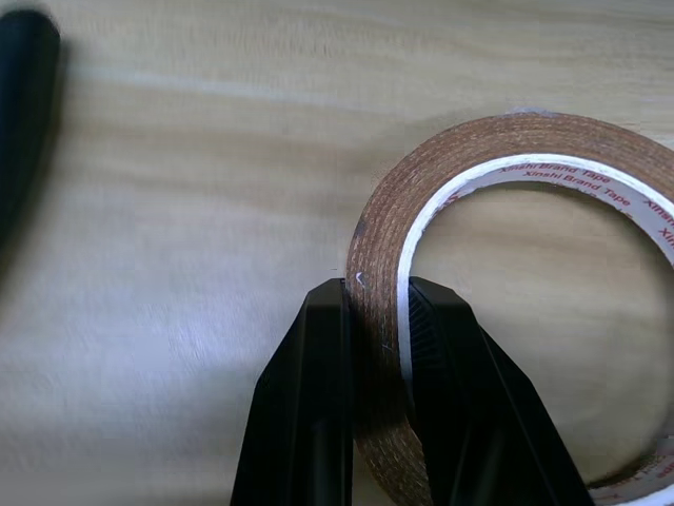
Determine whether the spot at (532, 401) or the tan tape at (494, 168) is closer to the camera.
the spot at (532, 401)
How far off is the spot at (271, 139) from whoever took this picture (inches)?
approx. 4.7 in
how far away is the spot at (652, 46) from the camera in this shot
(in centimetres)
approx. 14.3 cm
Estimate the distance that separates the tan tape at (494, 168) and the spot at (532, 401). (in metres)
approx. 0.058 m
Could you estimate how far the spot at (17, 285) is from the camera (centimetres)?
approx. 9.9 cm
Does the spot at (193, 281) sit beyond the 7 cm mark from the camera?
yes
